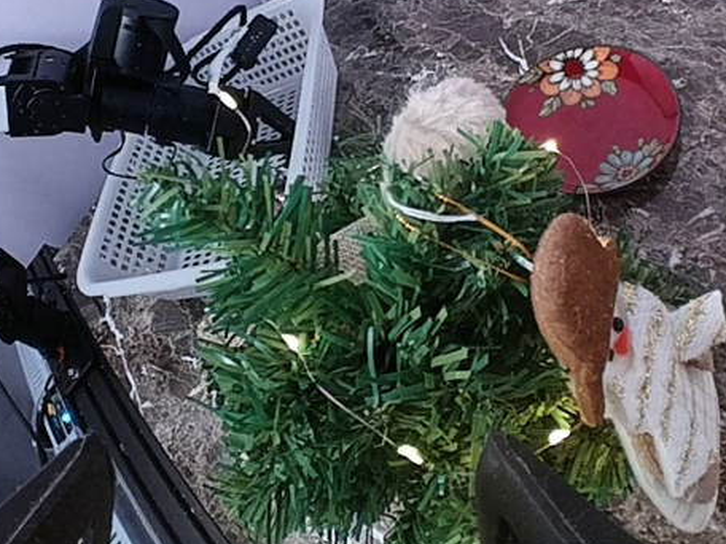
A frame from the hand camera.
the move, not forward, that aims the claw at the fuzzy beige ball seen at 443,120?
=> 5 cm to the right, 3 cm up
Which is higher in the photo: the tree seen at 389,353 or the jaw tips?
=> the tree seen at 389,353
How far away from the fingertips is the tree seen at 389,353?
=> 7 cm
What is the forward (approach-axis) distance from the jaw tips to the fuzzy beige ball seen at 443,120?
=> 13 cm
